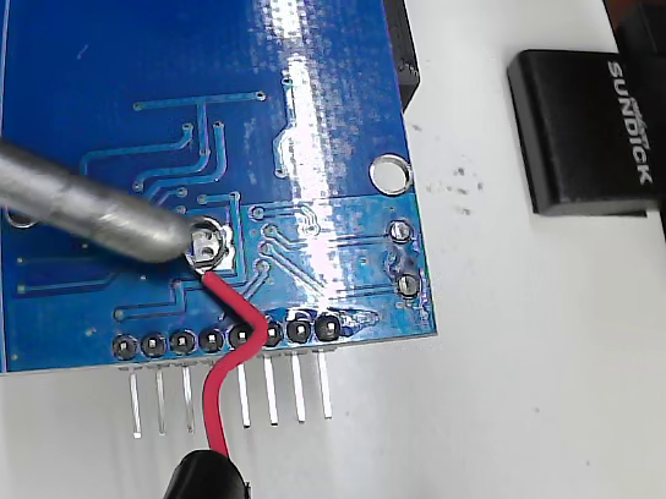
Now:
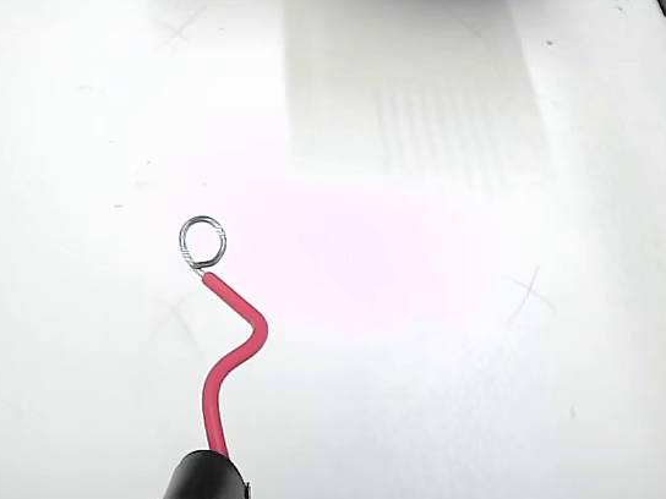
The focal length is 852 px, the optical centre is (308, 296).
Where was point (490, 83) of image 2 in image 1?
[262, 394]
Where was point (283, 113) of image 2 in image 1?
[3, 460]
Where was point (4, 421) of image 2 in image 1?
out of view
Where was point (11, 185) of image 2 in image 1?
out of view
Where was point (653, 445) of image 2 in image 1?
out of view
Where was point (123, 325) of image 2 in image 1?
out of view
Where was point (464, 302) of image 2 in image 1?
out of view
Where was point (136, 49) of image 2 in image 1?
out of view
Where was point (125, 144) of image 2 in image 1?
out of view
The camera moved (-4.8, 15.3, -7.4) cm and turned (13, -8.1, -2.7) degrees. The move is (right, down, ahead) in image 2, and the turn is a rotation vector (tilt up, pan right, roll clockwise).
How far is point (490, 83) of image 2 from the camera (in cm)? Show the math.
Same point in image 1: (262, 394)
Lens distortion: too large to triangulate
Depth ≈ 28.8 cm
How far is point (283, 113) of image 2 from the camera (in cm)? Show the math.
Same point in image 1: (3, 460)
Lens distortion: too large to triangulate
Depth ≈ 28.3 cm
